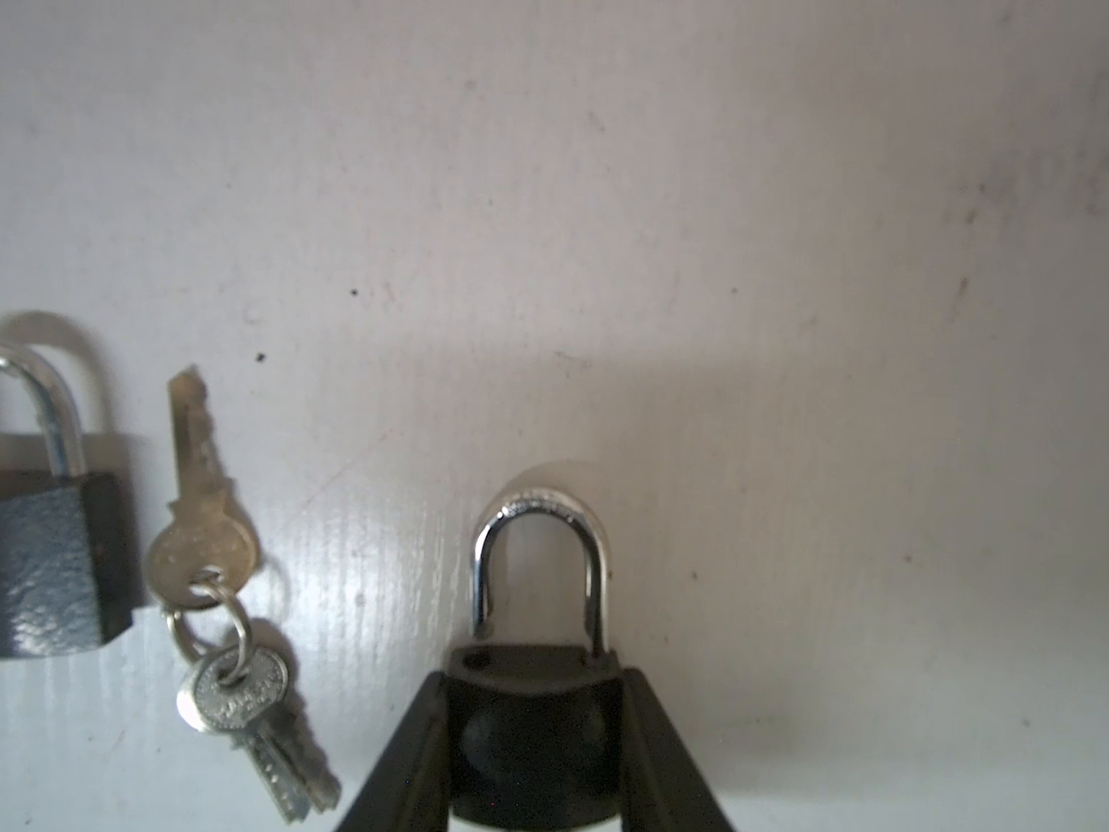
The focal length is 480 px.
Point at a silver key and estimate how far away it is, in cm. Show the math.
Position in the image: (241, 710)
Opposite edges: (217, 651), (289, 822)
Span in pixels = sqrt((289 - 217)^2 + (822 - 651)^2) = 186 px
Physical span ≈ 3.9 cm
Depth = focal length * physical span / span in pixels = 480 * 3.9 / 186 = 10.1 cm
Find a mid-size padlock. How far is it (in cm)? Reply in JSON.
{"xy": [25, 584], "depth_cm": 8.2}
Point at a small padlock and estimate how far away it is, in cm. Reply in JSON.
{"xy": [535, 704], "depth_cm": 8.1}
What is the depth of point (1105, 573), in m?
0.097
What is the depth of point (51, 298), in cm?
8.6
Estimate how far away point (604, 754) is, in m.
0.085
